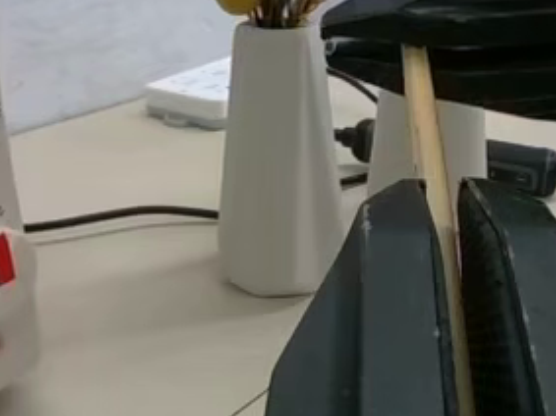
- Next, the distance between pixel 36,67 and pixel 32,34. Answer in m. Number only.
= 0.029
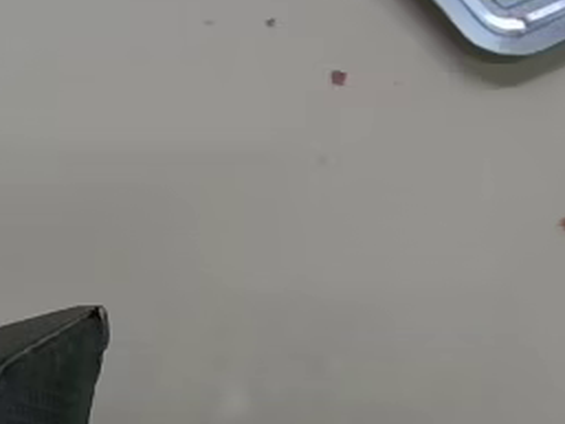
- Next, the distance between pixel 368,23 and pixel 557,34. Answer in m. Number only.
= 0.054
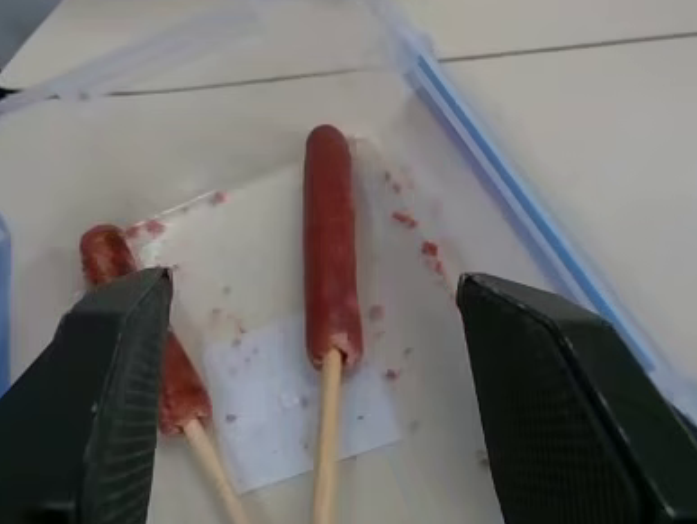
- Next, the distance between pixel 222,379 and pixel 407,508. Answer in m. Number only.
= 0.073
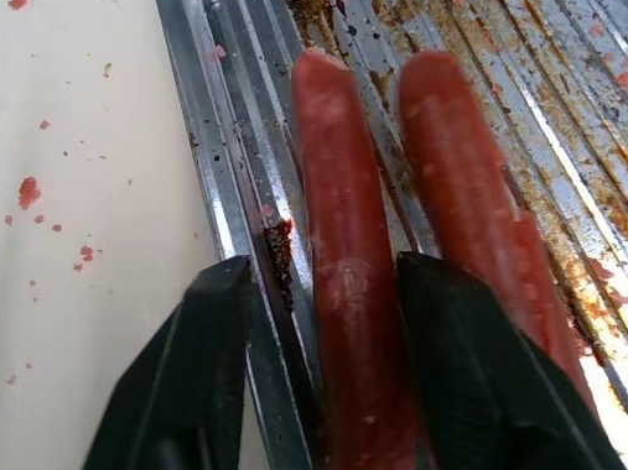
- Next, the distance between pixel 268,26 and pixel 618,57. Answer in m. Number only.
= 0.090
